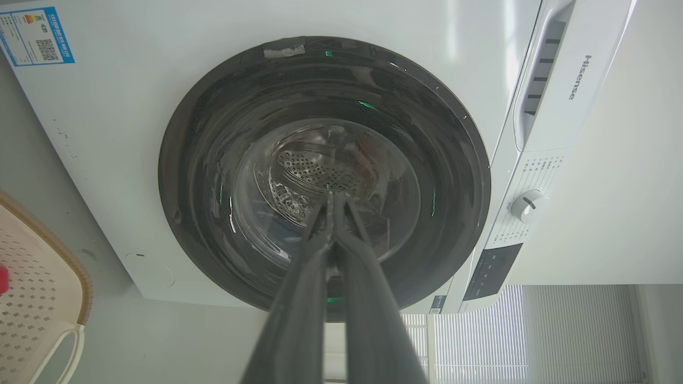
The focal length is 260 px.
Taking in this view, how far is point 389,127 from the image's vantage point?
35.7 cm

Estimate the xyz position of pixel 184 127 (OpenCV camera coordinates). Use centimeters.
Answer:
(-20.8, -7.6, 34.6)

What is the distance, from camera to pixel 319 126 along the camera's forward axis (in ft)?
1.307

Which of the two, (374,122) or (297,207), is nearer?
(374,122)

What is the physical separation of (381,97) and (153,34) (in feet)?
0.990

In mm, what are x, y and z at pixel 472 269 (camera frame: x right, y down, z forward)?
(275, 177, 534)

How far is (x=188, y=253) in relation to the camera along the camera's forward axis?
446 millimetres

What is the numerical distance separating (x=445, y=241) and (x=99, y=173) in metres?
0.605

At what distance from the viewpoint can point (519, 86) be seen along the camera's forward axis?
335 millimetres

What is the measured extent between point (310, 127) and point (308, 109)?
49 millimetres

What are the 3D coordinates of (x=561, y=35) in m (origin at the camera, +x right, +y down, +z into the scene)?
(0.272, -0.182, 0.303)

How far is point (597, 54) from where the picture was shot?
317 mm

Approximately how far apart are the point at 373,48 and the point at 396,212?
26.6 centimetres

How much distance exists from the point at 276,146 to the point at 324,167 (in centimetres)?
9.1

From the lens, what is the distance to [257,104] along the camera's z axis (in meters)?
0.335

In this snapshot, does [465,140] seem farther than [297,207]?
No

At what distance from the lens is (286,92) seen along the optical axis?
32.6 centimetres

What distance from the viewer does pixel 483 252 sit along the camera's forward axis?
19.79 inches

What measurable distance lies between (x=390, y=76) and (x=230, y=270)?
0.417 meters

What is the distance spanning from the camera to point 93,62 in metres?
0.346
